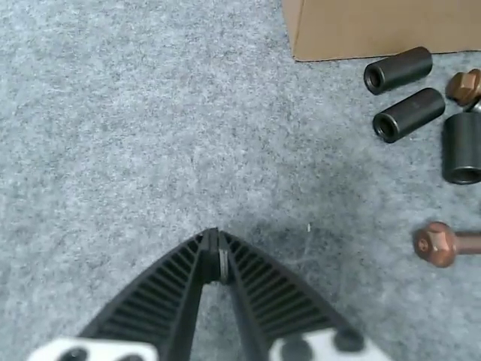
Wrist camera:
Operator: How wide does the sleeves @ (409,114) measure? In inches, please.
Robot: 0.7 inches
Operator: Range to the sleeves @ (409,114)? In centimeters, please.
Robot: 17.9 centimeters
